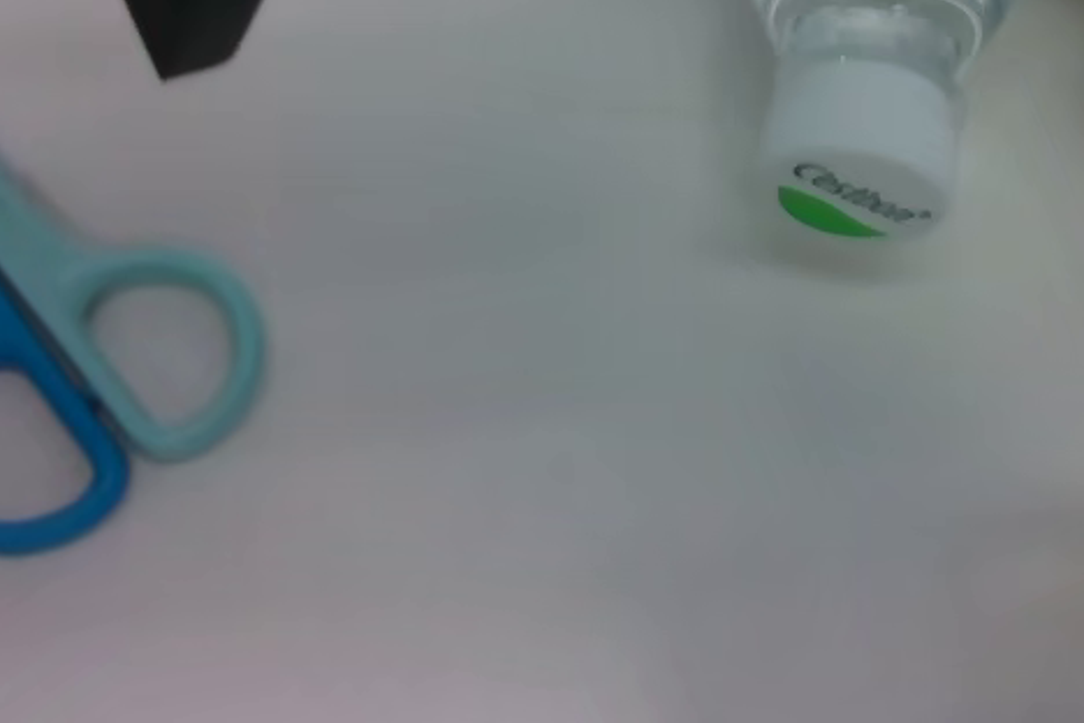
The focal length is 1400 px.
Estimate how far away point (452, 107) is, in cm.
25.0
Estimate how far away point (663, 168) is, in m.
0.25
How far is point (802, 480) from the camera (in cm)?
23.0
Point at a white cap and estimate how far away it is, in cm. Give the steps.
Pixel: (858, 133)
Endpoints: (763, 149), (957, 149)
Size in pixels = 957 − 763 = 194 px
Physical size ≈ 3.0 cm
Depth = focal length × physical size ÷ size in pixels = 1400 × 3.0 ÷ 194 = 21.6 cm
